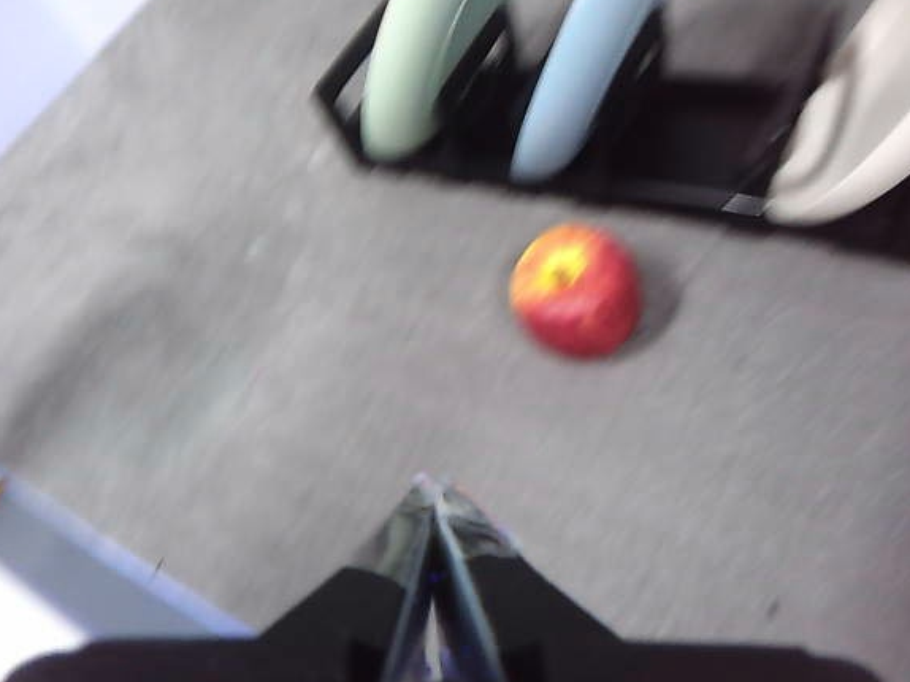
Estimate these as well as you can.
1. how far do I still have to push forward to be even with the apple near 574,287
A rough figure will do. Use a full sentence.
Counting only the direction the gripper points, the apple near 574,287 is ahead of the jaw tips by 25 centimetres.
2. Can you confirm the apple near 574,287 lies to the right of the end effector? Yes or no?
Yes.
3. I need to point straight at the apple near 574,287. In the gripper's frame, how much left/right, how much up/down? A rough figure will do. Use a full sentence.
In the gripper's own frame, pointing the fingers straight at the apple near 574,287 calls for a shift of 7 centimetres to the right and 3 centimetres down.
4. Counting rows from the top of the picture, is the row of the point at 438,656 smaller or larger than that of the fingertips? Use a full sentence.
The row number is larger for the point at 438,656.
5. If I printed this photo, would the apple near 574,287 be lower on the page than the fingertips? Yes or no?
No.
